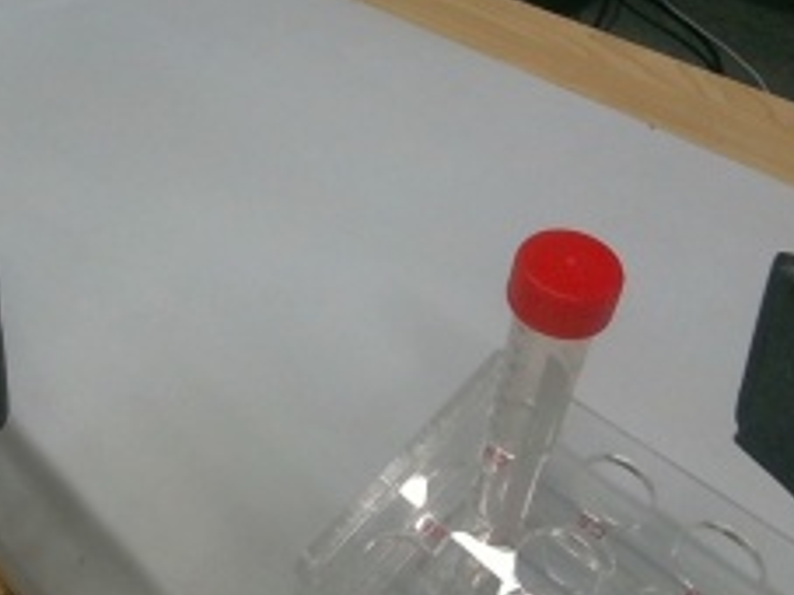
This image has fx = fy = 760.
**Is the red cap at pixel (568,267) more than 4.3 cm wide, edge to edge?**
No

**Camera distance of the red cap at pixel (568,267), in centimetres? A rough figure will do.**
15 cm

